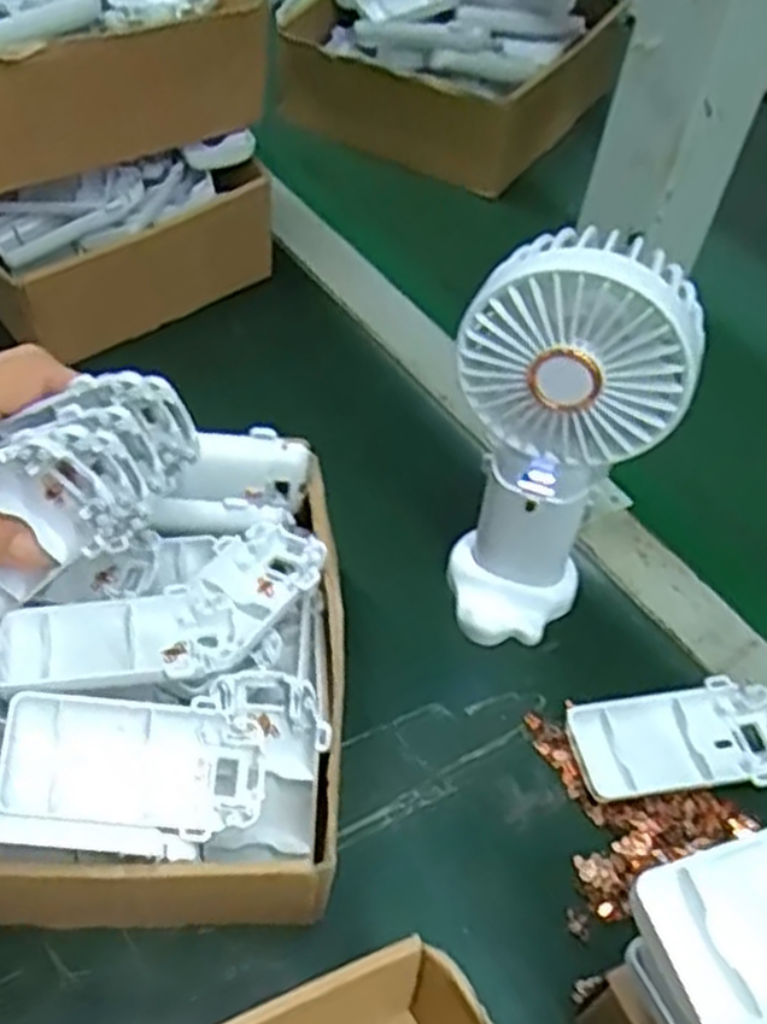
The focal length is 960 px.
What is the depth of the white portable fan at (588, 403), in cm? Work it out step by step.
Edges: (551, 233), (535, 646)
Real span ≈ 17.6 cm
Span in pixels = √((551 − 535)² + (646 − 233)²) = 413 px
Distance from the camera = focal length × real span / span in pixels = 960 × 17.6 / 413 = 40.9 cm
